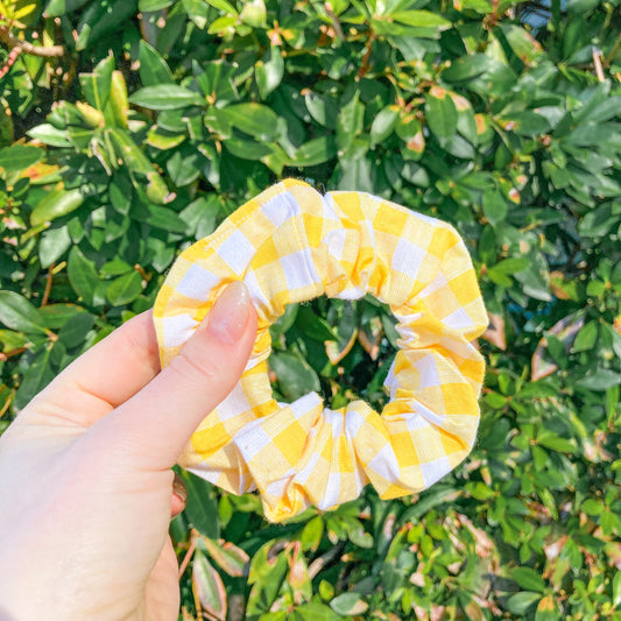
How about the yellow gingham scrunchie at [338, 268], does it exceed 3 inches across? Reply YES or NO.
YES

How far does the yellow gingham scrunchie at [338, 268] lie from the point of view of this shot (inches)?
10.1 inches

